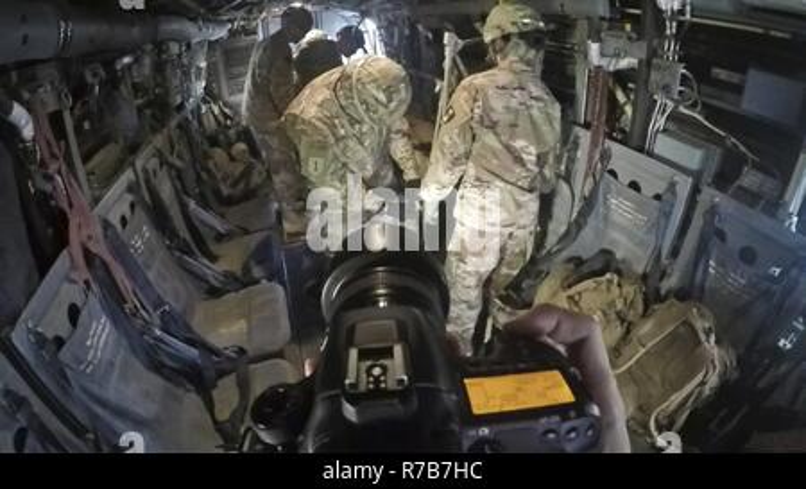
(1) From the camouflage combat uniform at <491, 181>, how far is the soldier in camouflage uniform at <274, 102>? Give it in centimeters. Answer in a sentence.
Solution: It comes to 127 cm.
(2) Work out how far the soldier's helmet at <378, 88> is from the equipment bag at <668, 368>. Give it in centimeters. Answer in a sentence.
Solution: They're about 168 cm apart.
(3) Which of the equipment bag at <668, 368> and the camouflage combat uniform at <491, 181> is the camera farther from? Answer in a sentence.
Solution: The camouflage combat uniform is the farther one.
(4) Give me the range from the camera to the spot at pixel <60, 402>. Give it in centimeters. Tell me briefly.
Solution: Looks like 266 cm.
(5) Depth to the soldier in camouflage uniform at <274, 102>, please. Give it in centimeters. Answer in a sentence.
Solution: The camera is 426 cm from the soldier in camouflage uniform at <274, 102>.
